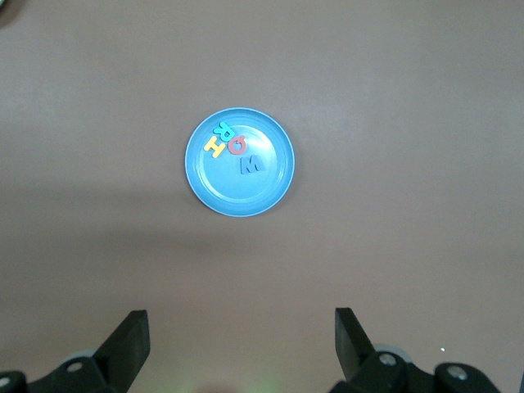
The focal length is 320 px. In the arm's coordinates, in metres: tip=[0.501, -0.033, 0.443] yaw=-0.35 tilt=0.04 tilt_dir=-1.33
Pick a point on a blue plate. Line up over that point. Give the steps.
Blue plate: at (246, 192)
Where the gripper would land: (250, 195)
Offset right in the picture ~ -0.009 m
Offset up in the picture ~ 0.004 m
Picture right, in the arm's axes = (cos(yaw), sin(yaw)) = (cos(-0.35), sin(-0.35)) = (0.939, -0.343)
Picture up, in the arm's axes = (-sin(yaw), cos(yaw)) = (0.343, 0.939)
Move = offset right * picture right + offset up * picture up = -0.009 * (0.939, -0.343) + 0.004 * (0.343, 0.939) = (-0.007, 0.007) m
Target = tip + move = (0.501, -0.033) + (-0.007, 0.007) = (0.494, -0.026) m
Length of the move = sqrt((-0.007)**2 + 0.007**2) = 0.010 m
Lined up before the move (within 0.02 m)? 0.010 < 0.02, so yes
